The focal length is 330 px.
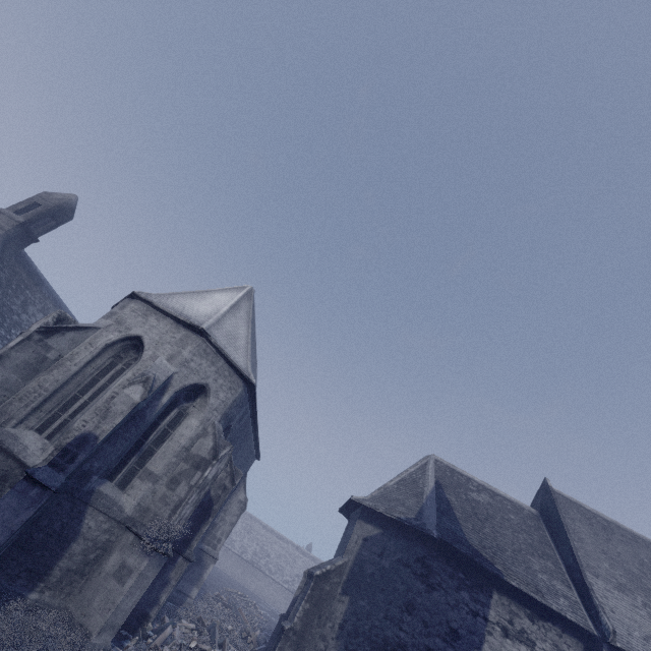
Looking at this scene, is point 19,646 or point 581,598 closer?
point 19,646

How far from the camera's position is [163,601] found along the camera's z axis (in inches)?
402

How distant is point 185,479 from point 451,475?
43.6ft

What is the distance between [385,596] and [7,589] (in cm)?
1114

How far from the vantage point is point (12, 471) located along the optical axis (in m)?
7.81

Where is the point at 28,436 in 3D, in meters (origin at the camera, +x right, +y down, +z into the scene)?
(-7.81, 2.93, 8.57)

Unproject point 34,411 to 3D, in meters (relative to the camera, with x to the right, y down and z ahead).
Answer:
(-7.92, 2.34, 8.84)

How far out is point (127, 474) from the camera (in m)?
9.45

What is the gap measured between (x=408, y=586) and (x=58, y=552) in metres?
11.0

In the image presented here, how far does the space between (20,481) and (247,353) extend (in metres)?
7.42

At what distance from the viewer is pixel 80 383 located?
380 inches

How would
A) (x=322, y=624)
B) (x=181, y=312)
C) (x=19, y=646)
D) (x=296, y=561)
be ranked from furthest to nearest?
(x=296, y=561) > (x=322, y=624) > (x=181, y=312) > (x=19, y=646)

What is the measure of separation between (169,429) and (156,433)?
0.40 metres

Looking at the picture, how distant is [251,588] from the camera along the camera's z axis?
5062 centimetres

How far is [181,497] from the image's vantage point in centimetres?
933

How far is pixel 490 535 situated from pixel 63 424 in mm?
16183

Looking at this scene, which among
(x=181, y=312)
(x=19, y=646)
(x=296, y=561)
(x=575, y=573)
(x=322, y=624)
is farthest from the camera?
(x=296, y=561)

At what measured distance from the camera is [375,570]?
12.7 meters

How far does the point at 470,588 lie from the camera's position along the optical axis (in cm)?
1188

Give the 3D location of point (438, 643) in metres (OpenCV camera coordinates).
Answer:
(3.78, 10.60, 10.86)

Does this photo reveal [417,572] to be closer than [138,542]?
No

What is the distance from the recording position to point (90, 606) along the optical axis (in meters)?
7.73

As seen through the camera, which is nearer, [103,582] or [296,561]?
[103,582]
